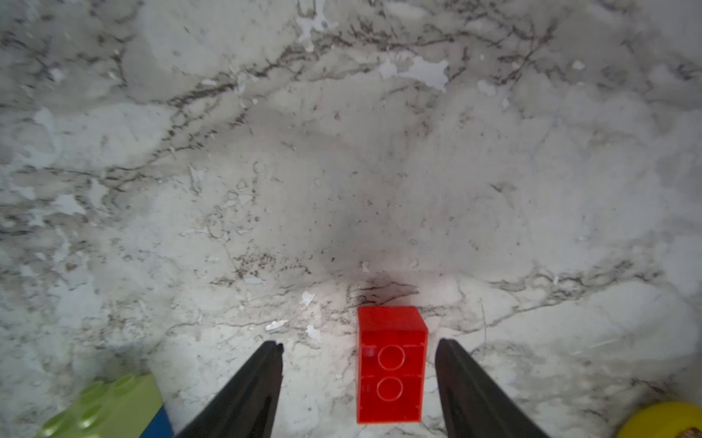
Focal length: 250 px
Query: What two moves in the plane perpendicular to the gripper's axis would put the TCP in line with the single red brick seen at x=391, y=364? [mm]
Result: 18 mm right, then 23 mm down
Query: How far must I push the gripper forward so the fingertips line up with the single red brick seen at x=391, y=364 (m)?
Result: 0.013 m
